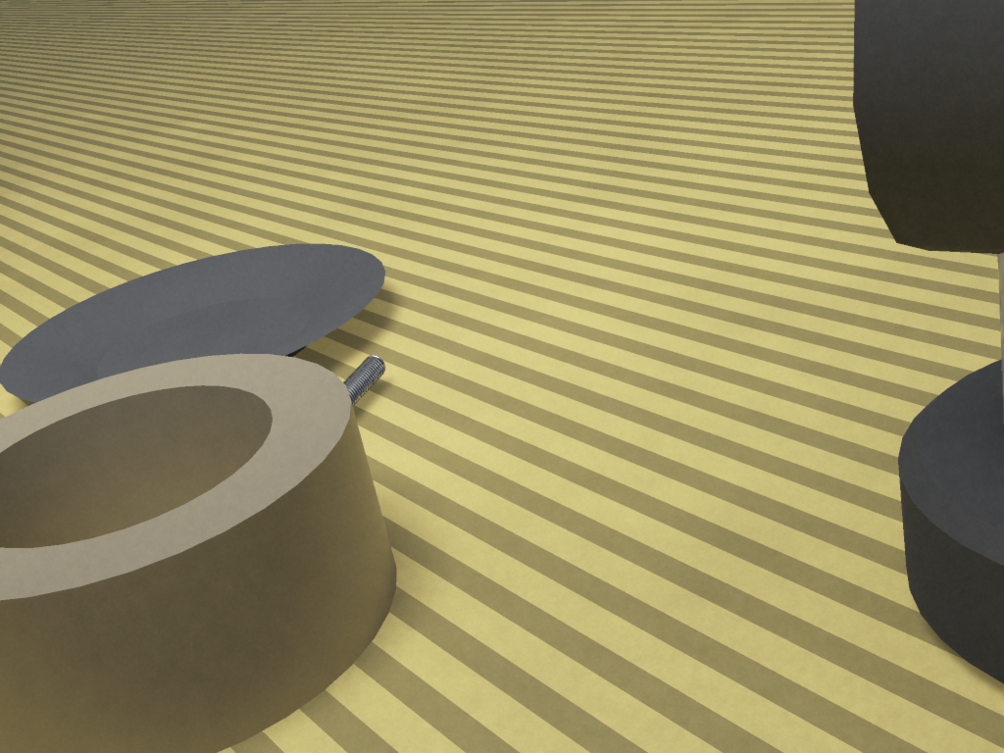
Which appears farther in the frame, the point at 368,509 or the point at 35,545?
the point at 35,545

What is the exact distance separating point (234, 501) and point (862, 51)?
0.153 m

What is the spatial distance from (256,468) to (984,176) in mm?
161

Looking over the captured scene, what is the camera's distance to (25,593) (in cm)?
25.0

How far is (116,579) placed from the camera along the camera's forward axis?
24.9 centimetres

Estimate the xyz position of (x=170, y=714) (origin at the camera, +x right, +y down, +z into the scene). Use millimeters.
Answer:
(-69, 70, 263)

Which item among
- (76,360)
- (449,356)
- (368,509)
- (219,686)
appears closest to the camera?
(219,686)

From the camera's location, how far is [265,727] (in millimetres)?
274

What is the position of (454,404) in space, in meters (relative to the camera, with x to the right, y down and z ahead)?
(-0.015, 0.009, 0.405)

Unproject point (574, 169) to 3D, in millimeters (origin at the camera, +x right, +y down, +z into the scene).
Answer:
(36, -103, 627)

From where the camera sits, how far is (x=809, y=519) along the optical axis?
307 mm

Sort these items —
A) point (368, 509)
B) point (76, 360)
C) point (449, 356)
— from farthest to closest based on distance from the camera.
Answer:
point (76, 360)
point (449, 356)
point (368, 509)

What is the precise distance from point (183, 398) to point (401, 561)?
72mm

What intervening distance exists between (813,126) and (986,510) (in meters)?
0.409

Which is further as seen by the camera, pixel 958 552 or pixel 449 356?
pixel 449 356

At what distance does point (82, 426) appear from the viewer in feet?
1.092

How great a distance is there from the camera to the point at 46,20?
1.991m

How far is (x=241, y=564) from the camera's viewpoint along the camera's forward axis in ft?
0.857

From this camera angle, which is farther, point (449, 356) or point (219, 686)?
point (449, 356)

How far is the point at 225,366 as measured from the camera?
0.341 meters

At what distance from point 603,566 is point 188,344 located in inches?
9.64

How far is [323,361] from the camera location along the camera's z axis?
46.1cm
